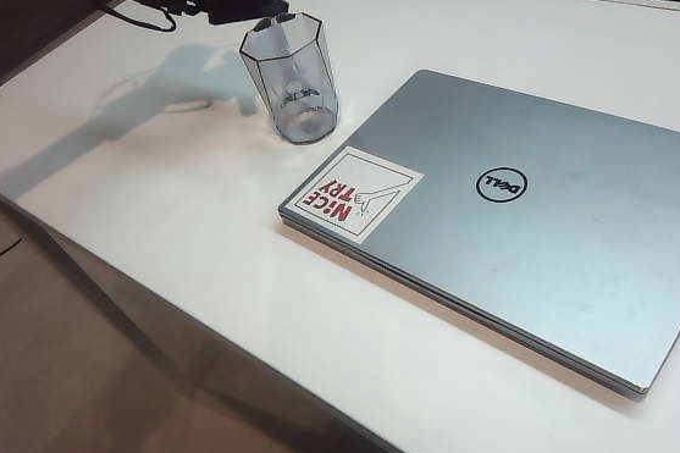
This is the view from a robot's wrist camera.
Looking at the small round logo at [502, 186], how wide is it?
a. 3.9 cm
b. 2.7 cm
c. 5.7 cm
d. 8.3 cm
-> a.
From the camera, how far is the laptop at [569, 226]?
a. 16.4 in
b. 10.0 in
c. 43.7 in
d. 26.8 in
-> a.
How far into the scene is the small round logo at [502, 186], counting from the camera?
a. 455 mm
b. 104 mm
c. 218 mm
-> a.
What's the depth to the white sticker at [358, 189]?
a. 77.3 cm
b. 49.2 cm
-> b.
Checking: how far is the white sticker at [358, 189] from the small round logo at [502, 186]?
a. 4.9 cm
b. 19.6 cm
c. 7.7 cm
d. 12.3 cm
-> d.
